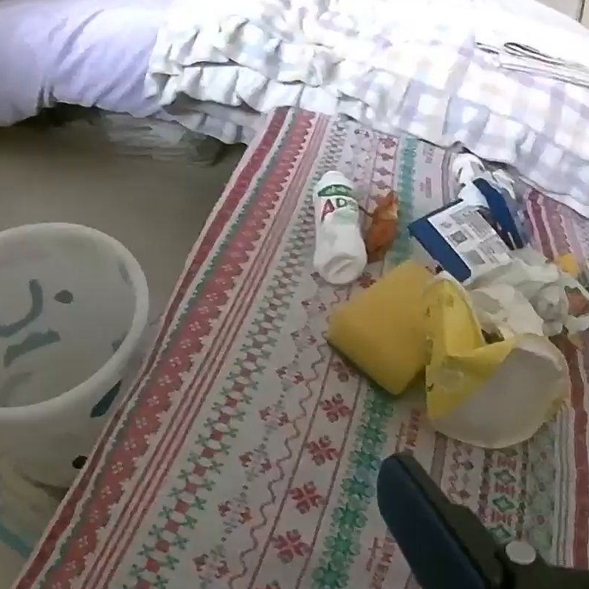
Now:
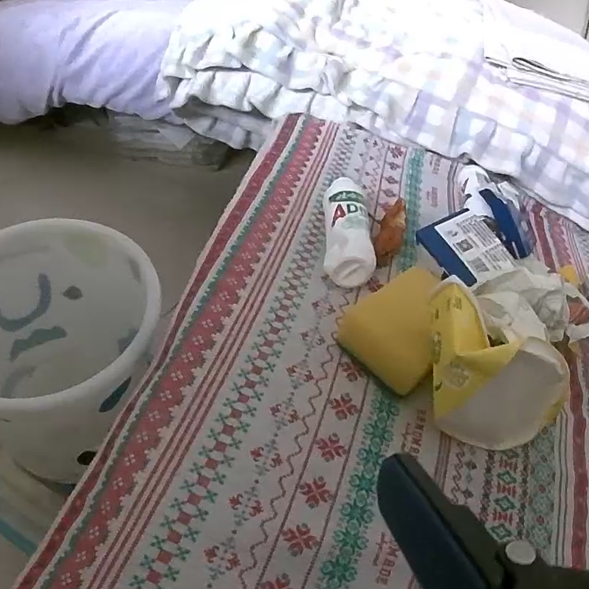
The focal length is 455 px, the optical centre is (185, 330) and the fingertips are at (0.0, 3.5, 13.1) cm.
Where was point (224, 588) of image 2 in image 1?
out of view
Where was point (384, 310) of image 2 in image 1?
[376, 308]
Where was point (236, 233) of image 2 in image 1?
[224, 232]
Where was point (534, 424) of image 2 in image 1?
[532, 422]
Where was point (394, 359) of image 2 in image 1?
[386, 358]
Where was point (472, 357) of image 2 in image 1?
[465, 357]
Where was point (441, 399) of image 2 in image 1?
[435, 400]
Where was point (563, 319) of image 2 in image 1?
[562, 312]
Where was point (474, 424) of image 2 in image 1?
[470, 424]
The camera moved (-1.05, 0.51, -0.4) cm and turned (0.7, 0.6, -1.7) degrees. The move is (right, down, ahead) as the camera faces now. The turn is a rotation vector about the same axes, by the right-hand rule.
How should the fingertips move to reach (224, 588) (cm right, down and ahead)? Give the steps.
Match in image 1: out of view, so can't triangulate
Depth ≈ 18.4 cm
Right of the camera ≈ 1.8 cm
Down from the camera ≈ 11.8 cm
Offset = (right, down, depth) − fingertips = (1.8, 11.8, 18.4) − (0.0, 3.5, 13.1) = (1.8, 8.3, 5.3) cm
If I closed now, would that point be between the fingertips? no
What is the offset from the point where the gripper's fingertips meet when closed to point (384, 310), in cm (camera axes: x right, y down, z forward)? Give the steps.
Match in image 1: (376, 308)
Lens distortion: too large to triangulate
Depth ≈ 25.3 cm
Right of the camera ≈ 11.9 cm
Down from the camera ≈ -1.2 cm
Offset = (right, down, depth) − fingertips = (11.9, -1.2, 25.3) − (0.0, 3.5, 13.1) = (11.9, -4.7, 12.2) cm
If I closed now, would that point be between the fingertips? no
